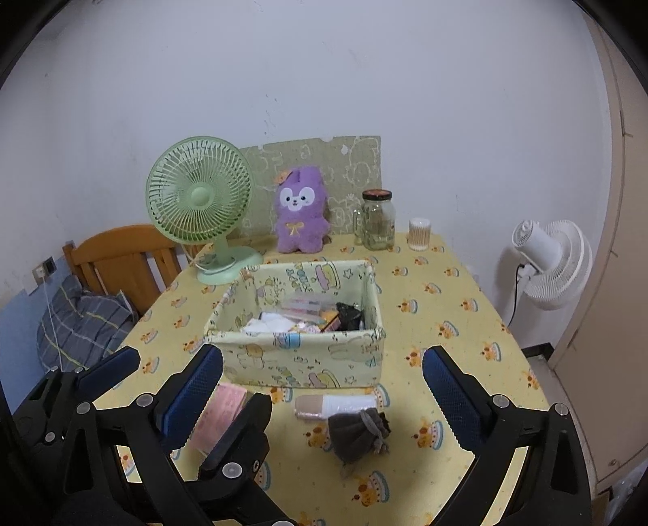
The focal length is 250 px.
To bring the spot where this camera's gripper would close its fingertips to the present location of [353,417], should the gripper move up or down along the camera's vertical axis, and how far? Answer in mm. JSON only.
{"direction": "down", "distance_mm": 103}

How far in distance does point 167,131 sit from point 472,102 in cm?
89.9

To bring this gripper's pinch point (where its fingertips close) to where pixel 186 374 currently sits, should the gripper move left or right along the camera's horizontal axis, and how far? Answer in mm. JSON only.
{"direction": "left", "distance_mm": 55}

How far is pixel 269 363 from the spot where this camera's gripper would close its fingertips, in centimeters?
15.7

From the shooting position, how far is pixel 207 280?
1.777 ft

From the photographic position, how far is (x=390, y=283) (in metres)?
0.48

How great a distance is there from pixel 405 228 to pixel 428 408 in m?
0.55

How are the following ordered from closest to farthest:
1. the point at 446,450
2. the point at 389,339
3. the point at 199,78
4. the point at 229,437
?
the point at 229,437 → the point at 446,450 → the point at 389,339 → the point at 199,78

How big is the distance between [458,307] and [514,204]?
0.53 m

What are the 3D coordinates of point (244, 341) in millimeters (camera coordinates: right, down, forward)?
(-80, 66, 242)

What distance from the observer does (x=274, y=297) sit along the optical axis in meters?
0.39

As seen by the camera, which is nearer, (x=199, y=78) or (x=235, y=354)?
(x=235, y=354)

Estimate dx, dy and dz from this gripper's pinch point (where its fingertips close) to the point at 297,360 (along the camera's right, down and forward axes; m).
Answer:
(-0.028, 0.053, 0.128)

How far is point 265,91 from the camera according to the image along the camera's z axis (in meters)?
0.51

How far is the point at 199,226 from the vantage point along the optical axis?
42.9cm

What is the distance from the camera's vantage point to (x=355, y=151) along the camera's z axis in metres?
0.59

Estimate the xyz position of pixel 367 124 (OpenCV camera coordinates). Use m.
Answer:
(0.117, -0.395, 0.553)

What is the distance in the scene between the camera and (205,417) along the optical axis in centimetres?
22.3

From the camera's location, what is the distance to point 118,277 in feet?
2.71

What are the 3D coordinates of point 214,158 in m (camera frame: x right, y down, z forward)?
(-0.197, -0.218, 0.388)

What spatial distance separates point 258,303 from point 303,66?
0.59 meters

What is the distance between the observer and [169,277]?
0.81 m

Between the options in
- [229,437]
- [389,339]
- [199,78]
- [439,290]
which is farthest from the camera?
[199,78]

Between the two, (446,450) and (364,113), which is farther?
(364,113)

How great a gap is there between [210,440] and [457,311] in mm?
407

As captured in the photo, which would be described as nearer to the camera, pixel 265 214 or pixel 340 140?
pixel 340 140

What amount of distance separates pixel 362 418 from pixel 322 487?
8.6 centimetres
